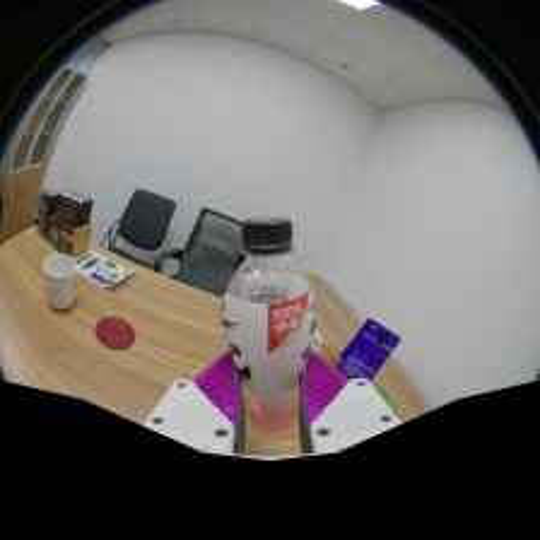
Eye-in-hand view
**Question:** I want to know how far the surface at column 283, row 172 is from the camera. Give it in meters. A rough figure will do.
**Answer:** I'd say 1.59 meters.

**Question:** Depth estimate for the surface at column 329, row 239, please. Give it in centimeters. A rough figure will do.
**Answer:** The surface at column 329, row 239 sits about 178 centimeters away.

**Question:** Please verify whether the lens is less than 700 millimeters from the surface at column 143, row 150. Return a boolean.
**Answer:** false

